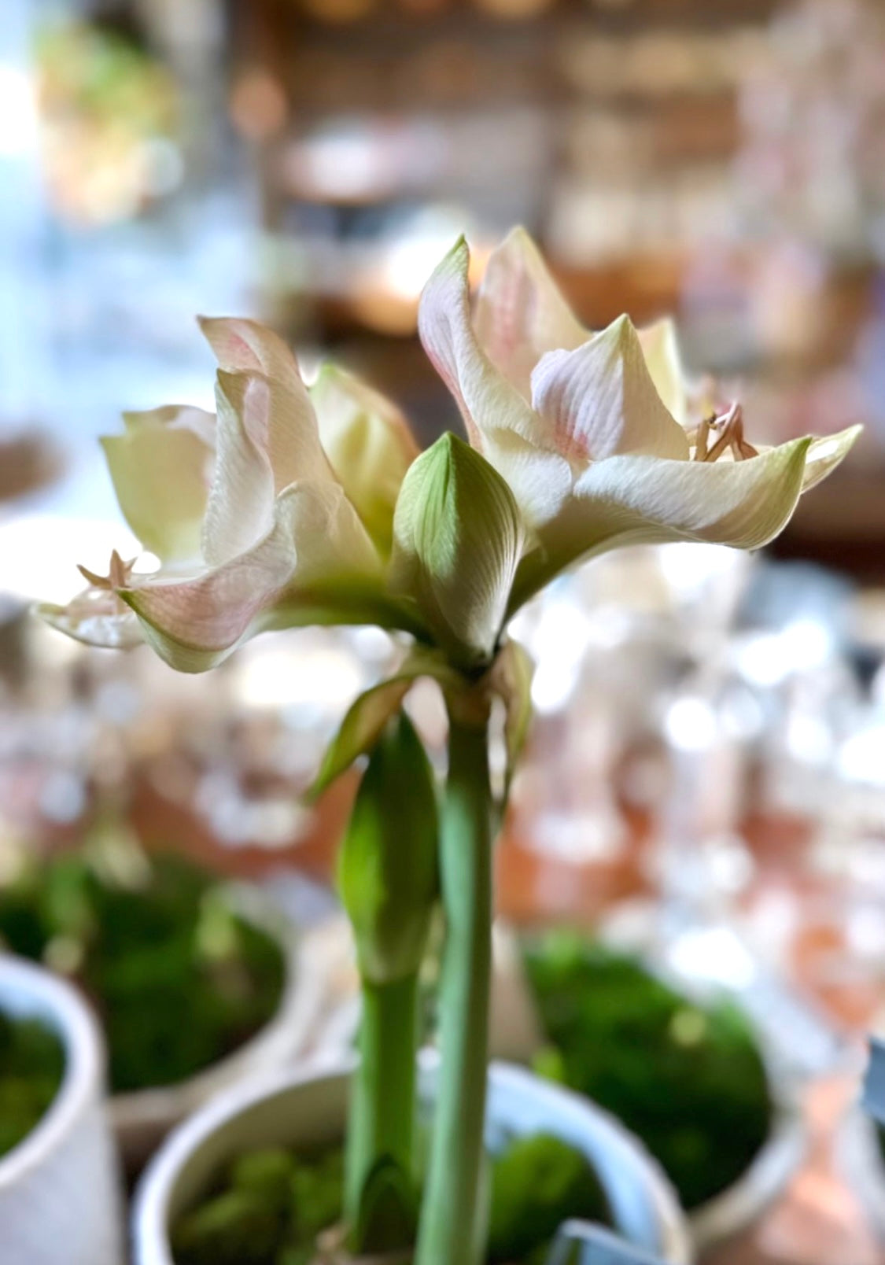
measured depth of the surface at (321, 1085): 0.81 m.
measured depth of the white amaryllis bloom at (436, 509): 0.58 m.
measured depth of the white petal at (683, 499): 0.58 m.
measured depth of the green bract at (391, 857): 0.65 m.
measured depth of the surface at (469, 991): 0.66 m.
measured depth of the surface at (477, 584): 0.60 m.
